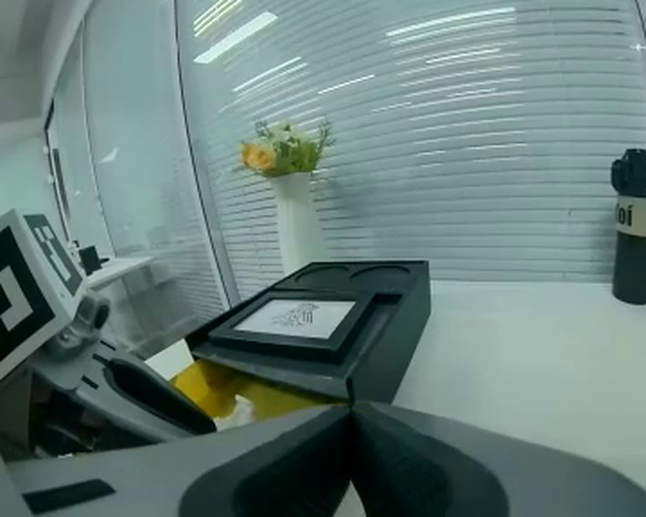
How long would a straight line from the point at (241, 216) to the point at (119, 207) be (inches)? Roughly 37.1 in in a straight line.
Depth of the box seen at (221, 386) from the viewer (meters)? The depth is 0.290 m.
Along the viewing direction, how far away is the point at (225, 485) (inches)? It's about 1.8 in away.
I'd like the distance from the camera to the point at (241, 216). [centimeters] 76.3 cm, roughly.
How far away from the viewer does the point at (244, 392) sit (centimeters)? 27.5 cm or so.
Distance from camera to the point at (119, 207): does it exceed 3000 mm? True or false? false
